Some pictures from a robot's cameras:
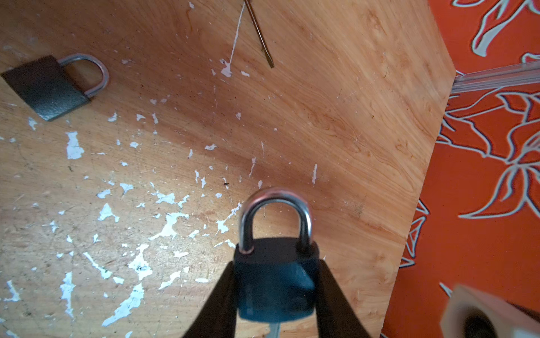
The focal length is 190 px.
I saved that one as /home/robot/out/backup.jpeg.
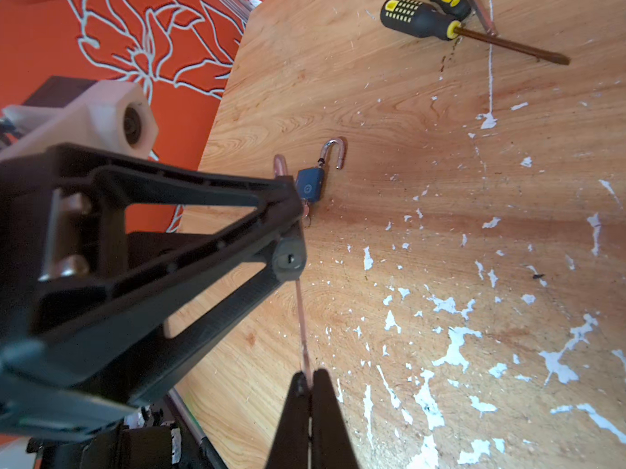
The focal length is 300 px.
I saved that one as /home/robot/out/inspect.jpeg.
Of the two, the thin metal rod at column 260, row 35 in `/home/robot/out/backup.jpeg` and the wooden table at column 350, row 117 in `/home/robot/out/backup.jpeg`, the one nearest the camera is the thin metal rod.
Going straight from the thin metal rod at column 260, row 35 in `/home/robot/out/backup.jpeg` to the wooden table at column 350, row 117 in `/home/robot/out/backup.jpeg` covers 18.4 cm.
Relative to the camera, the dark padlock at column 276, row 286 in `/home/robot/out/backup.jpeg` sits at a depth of 8.0 cm.
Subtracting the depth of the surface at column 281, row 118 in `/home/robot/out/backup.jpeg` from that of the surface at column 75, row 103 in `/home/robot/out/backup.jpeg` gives -10.5 cm.
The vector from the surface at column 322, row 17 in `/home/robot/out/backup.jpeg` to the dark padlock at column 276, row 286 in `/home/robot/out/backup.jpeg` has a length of 29.8 cm.
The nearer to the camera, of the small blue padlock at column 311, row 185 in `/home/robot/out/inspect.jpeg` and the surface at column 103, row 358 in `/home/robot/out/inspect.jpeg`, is the surface at column 103, row 358 in `/home/robot/out/inspect.jpeg`.
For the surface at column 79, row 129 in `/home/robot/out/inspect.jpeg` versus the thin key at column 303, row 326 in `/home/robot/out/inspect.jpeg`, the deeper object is the thin key at column 303, row 326 in `/home/robot/out/inspect.jpeg`.
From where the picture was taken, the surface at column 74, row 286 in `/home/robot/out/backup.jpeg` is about 15.6 cm away.
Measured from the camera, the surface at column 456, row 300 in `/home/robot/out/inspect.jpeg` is 21.4 cm away.
